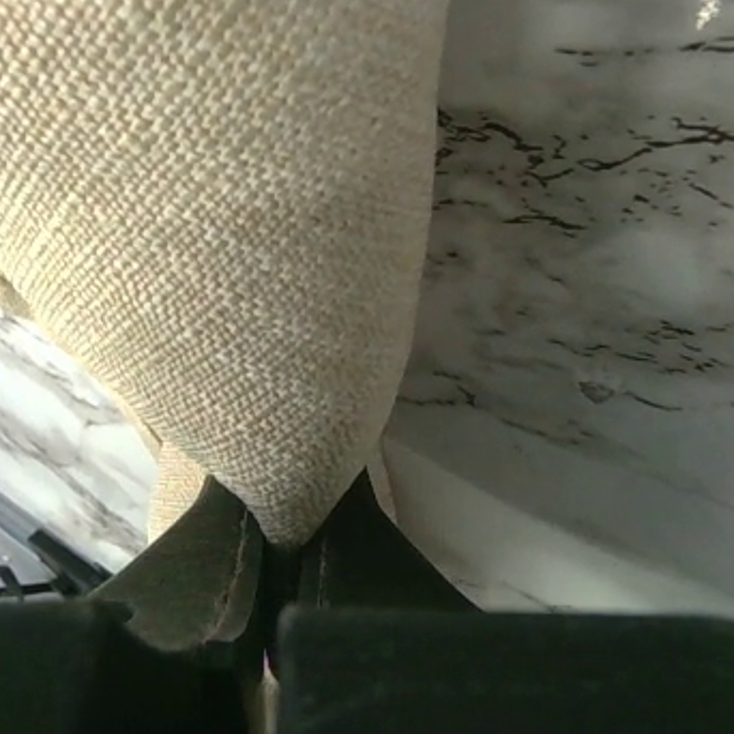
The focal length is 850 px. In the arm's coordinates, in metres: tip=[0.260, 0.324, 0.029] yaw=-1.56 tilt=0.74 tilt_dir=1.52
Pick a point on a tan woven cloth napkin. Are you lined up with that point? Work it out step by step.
Tan woven cloth napkin: pixel (147, 43)
Where the gripper would land if lowered straight down: (358, 404)
Gap right in the image ≈ 0.006 m (as if seen from straight overhead; perspective puts the point's pixel left of the landing spot)
Gap up in the image ≈ 0.088 m
Image right, in the arm's axes = (cos(yaw), sin(yaw)) = (cos(-1.56), sin(-1.56)) = (0.011, -1.000)
Image up, in the arm's axes = (-sin(yaw), cos(yaw)) = (1.000, 0.011)
Move = gap right × image right + gap up × image up = 0.006 × (0.011, -1.000) + 0.088 × (1.000, 0.011) = (0.088, -0.005) m
Goal = tip + move = (0.260, 0.324) + (0.088, -0.005) = (0.348, 0.319) m
Distance to move = √(0.088² + (-0.005)²) = 0.088 m
Lined up (within 0.02 m)? 0.088 ≥ 0.02, so no
